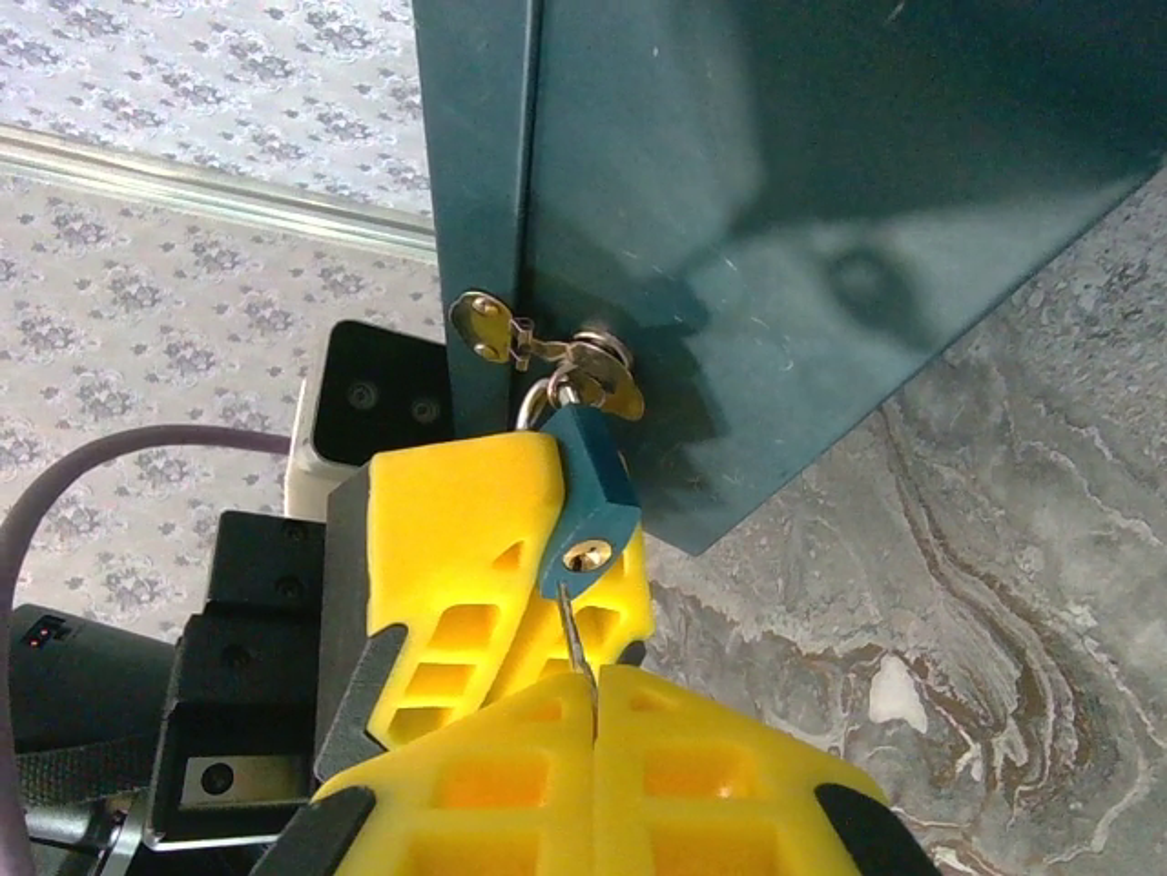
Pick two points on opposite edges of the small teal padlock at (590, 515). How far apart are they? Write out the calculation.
Real span ≈ 3.0 cm
Opposite edges: (588, 587), (593, 409)
Span in pixels = √((593 − 588)² + (587 − 409)²) = 178 px
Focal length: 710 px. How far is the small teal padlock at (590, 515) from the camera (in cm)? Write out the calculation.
Distance = focal length × real span / span in pixels = 710 × 3.0 / 178 = 12.0 cm
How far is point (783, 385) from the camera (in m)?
0.108
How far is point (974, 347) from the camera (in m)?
0.174
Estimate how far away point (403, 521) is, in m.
0.119
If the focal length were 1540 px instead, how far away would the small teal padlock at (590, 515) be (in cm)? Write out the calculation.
Distance = focal length × real span / span in pixels = 1540 × 3.0 / 178 = 26.0 cm
